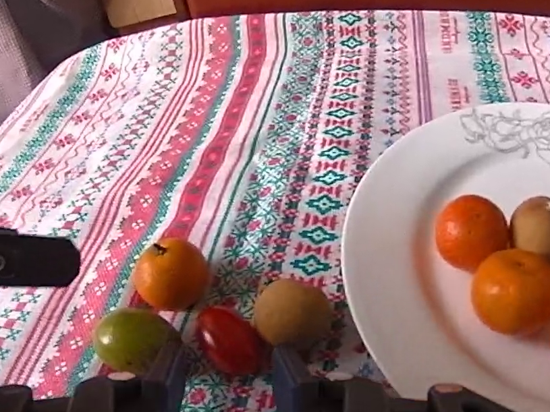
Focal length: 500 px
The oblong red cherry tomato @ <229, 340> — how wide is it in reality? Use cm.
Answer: That'd be about 2.1 cm.
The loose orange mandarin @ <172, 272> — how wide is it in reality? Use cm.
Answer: That'd be about 3.3 cm.
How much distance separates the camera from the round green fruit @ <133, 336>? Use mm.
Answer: It's roughly 188 mm from the lens.
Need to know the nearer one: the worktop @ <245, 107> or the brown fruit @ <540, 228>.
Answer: The brown fruit sits closer.
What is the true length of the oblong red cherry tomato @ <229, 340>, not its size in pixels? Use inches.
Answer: About 1.3 in, I think.
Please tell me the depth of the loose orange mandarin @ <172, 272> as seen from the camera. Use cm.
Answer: Around 20.9 cm.
